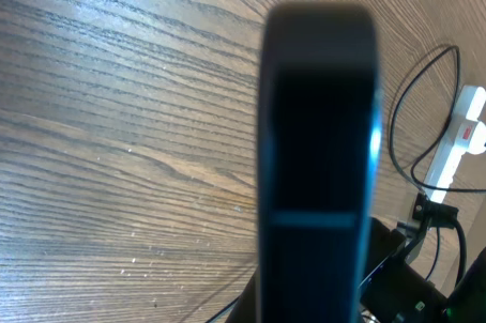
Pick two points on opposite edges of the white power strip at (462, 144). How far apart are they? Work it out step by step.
True size ≈ 17.4 cm
Opposite edges: (445, 187), (485, 90)
Apparent size = √((485 - 445)² + (187 - 90)²) = 105 px
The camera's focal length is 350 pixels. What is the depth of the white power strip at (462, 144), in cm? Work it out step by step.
Distance = focal length · true size / apparent size = 350 · 17.4 / 105 = 58.0 cm
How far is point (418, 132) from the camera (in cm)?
51.1
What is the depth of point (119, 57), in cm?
20.6
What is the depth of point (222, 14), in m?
0.241
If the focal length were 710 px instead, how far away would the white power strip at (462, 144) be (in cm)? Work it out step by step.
Distance = focal length · true size / apparent size = 710 · 17.4 / 105 = 117.7 cm
